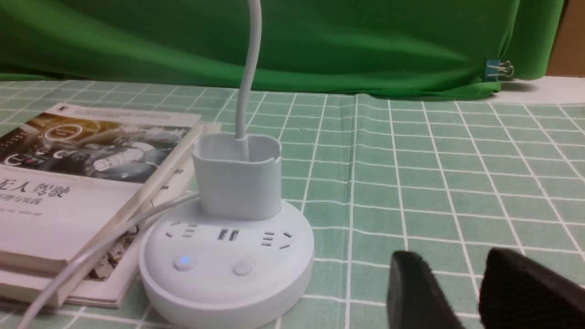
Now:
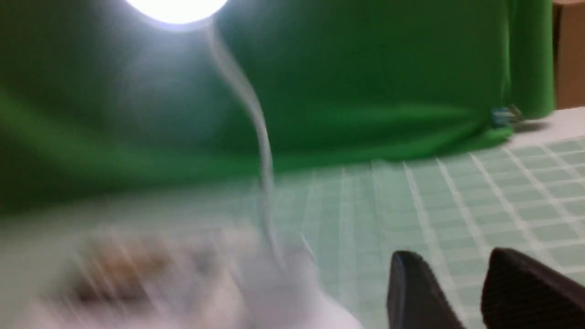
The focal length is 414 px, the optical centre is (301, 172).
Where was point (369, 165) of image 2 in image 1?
[353, 96]
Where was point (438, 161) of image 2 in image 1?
[422, 104]
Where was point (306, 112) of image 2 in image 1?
[300, 26]
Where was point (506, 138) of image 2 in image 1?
[492, 93]
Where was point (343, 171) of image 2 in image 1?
[325, 97]
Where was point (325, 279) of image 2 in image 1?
[290, 194]
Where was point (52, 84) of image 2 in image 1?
out of view
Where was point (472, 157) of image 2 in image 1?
[457, 106]
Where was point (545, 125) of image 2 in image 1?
[532, 88]
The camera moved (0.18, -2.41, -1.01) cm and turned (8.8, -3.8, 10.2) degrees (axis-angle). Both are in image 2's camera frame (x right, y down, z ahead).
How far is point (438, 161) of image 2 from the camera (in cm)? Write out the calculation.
Same point in image 1: (422, 104)
Lens distortion: small
With the camera's turn undone = (422, 104) rotated by (-8.8, 3.8, -10.2) degrees = (441, 144)
Parallax in y = 144 - 161 = -17 px
Pixels from centre = 144 - 172 = -28 px
Depth = (focal length × move down - pixels from centre × move ahead) / parallax = (414 × (-2.41) - (-28) × (-1.01)) / (-17) = (-997.74 - 28.28) / (-17) = -1026.02 / (-17) = 60.4 cm
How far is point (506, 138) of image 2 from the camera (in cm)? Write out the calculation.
Same point in image 1: (492, 93)
Lens distortion: small
With the camera's turn undone = (492, 93) rotated by (-8.8, 3.8, -10.2) degrees = (509, 121)
Parallax in y = 121 - 138 = -17 px
Pixels from centre = 121 - 172 = -51 px
Depth = (focal length × move down - pixels from centre × move ahead) / parallax = (414 × (-2.41) - (-51) × (-1.01)) / (-17) = (-997.74 - 51.51) / (-17) = -1049.25 / (-17) = 61.7 cm
